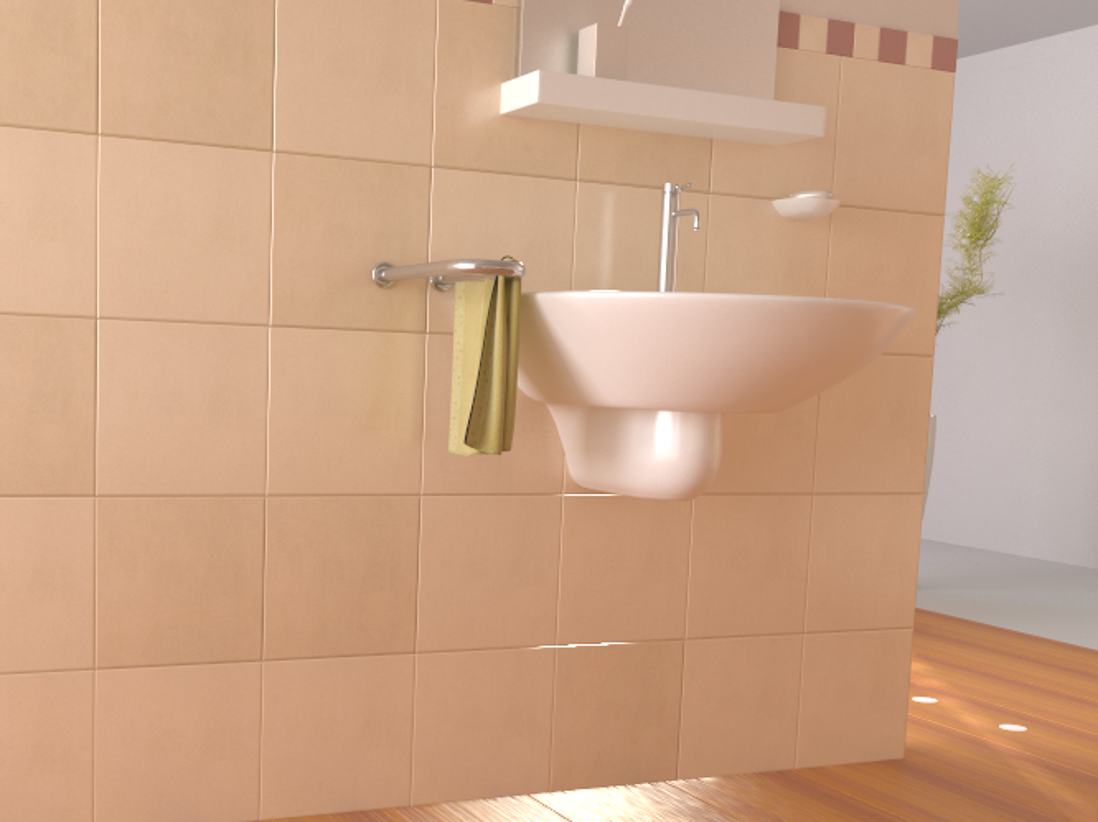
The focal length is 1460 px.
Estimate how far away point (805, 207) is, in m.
2.607
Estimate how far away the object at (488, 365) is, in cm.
226.2
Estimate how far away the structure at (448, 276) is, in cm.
222.8
